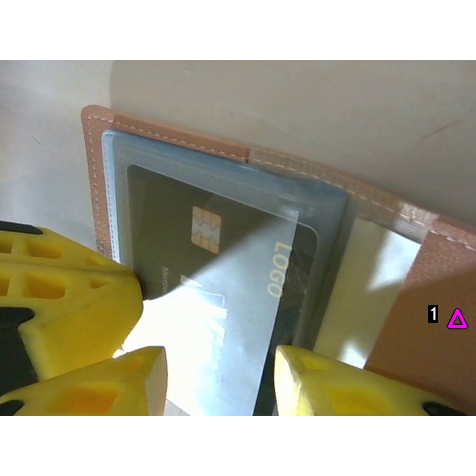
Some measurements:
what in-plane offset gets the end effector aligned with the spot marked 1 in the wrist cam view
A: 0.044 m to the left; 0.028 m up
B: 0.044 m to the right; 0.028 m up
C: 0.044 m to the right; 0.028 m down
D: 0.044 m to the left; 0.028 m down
B
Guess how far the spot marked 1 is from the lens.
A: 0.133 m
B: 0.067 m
B
